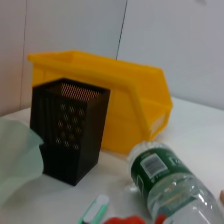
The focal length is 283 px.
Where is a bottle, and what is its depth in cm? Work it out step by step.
Position in the image: (169, 187)
Edges: (145, 204), (195, 175)
Size in the image = sqrt((195 - 145)^2 + (204 - 175)^2) = 58 px
Actual size: about 5.7 cm
Distance = focal length * actual size / size in the image = 283 * 5.7 / 58 = 27.8 cm
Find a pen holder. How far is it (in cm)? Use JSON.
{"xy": [69, 131], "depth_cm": 32.2}
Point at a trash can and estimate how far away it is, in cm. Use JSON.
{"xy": [122, 107], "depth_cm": 39.9}
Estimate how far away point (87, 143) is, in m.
0.338
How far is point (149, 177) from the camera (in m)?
0.297
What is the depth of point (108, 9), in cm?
74.1
